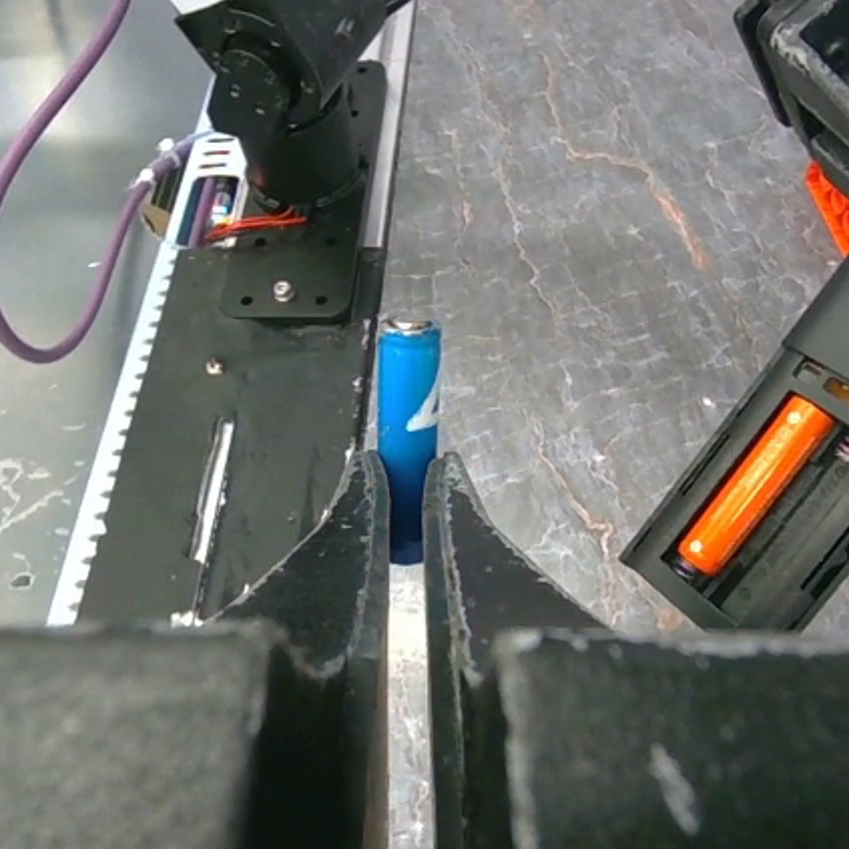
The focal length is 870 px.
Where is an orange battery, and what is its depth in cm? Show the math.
Position in the image: (799, 428)
Endpoints: (695, 567), (817, 407)
Size in pixels = sqrt((817 - 695)^2 + (567 - 407)^2) = 201 px
Real size ≈ 4.2 cm
Distance from the camera = focal length * real size / size in pixels = 870 * 4.2 / 201 = 18.2 cm
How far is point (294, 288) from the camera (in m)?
0.454
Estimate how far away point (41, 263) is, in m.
0.496
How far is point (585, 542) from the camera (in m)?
0.373
